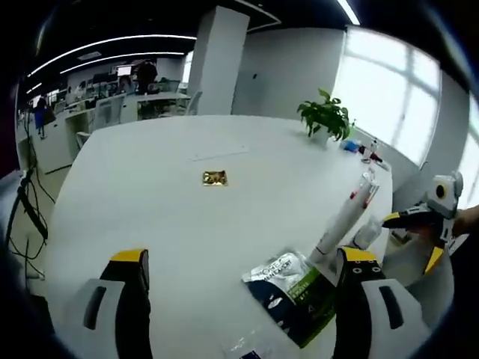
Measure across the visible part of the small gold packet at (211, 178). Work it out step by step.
Actual span: about 6.6 cm
Edges: (202, 178), (227, 178)
Apparent span = 227 - 202 = 25 px
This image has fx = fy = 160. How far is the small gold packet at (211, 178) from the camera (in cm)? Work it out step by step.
Depth = focal length * actual span / apparent span = 160 * 6.6 / 25 = 42.2 cm
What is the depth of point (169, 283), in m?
0.176
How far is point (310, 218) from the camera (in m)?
0.346
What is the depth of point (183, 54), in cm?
400.2
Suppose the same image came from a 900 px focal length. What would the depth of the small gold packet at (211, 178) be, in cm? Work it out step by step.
Depth = focal length * actual span / apparent span = 900 * 6.6 / 25 = 237.6 cm
